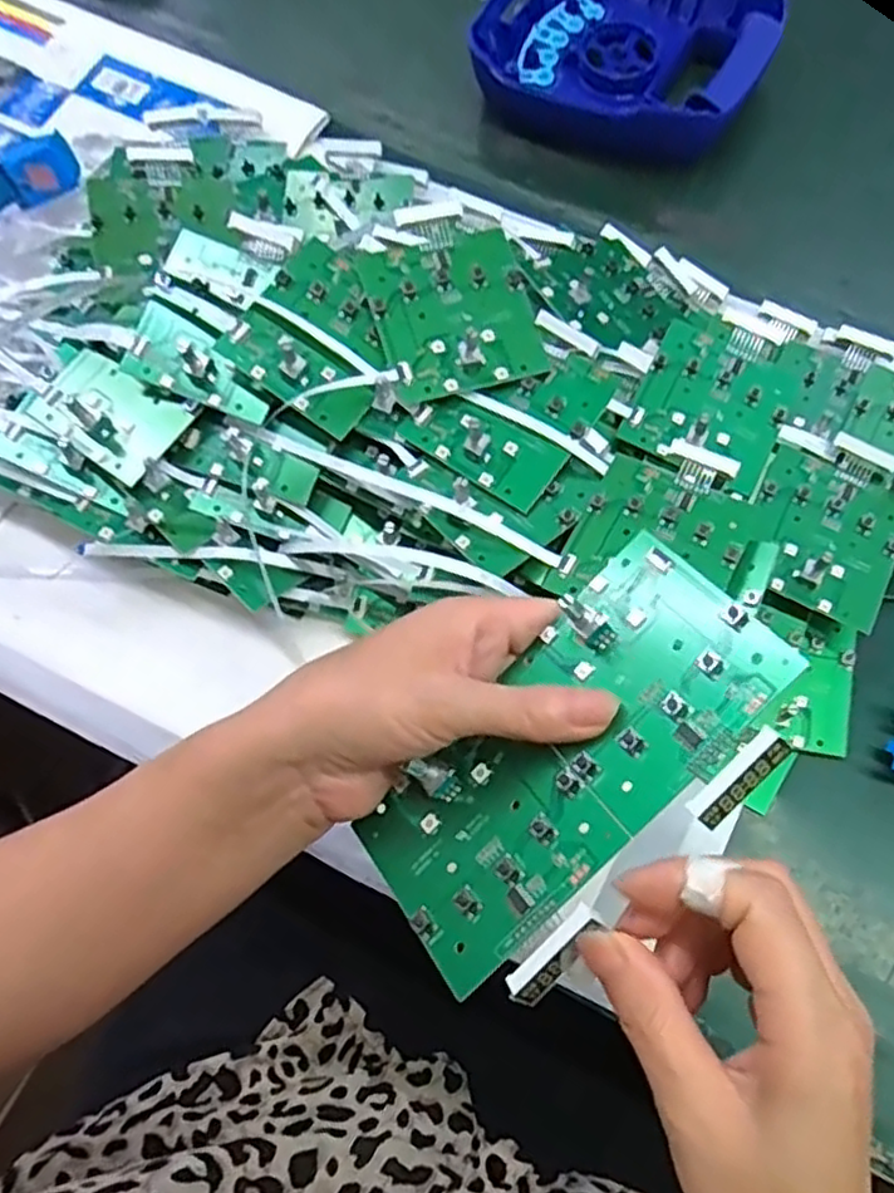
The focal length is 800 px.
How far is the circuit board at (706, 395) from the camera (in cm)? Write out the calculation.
Opposite edges: (762, 343), (699, 480)
Real size ≈ 7.8 cm
Size in the image = √((762 - 699)² + (480 - 343)²) = 151 px
Depth = focal length · real size / size in the image = 800 · 7.8 / 151 = 41.3 cm
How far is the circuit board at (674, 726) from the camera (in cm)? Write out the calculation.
Opposite edges: (409, 926), (744, 604)
Real size ≈ 15.3 cm
Size in the image = √((744 - 409)² + (926 - 604)²) = 465 px
Depth = focal length · real size / size in the image = 800 · 15.3 / 465 = 26.3 cm
